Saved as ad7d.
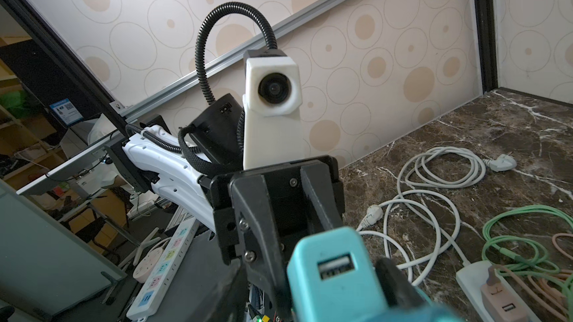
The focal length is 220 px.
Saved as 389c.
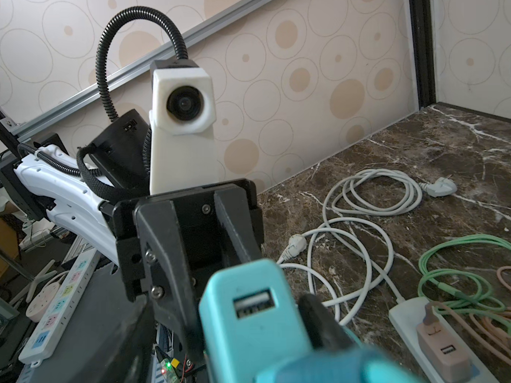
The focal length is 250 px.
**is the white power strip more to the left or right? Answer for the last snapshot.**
right

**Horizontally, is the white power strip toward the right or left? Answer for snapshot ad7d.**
right

